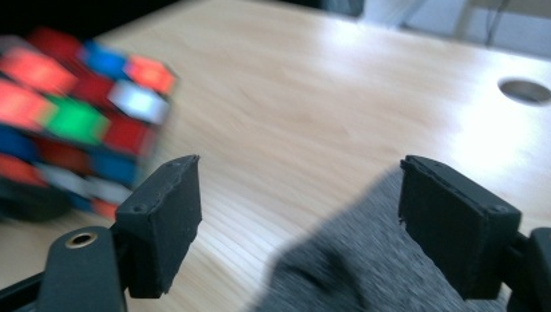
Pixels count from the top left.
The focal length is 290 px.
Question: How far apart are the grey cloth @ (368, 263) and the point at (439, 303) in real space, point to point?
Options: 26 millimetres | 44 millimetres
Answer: 44 millimetres

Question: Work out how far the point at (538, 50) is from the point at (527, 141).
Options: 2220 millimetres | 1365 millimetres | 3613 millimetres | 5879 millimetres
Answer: 1365 millimetres

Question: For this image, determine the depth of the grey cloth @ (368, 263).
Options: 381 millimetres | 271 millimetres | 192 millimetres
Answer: 192 millimetres

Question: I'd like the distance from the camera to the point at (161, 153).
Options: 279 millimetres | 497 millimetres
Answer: 279 millimetres

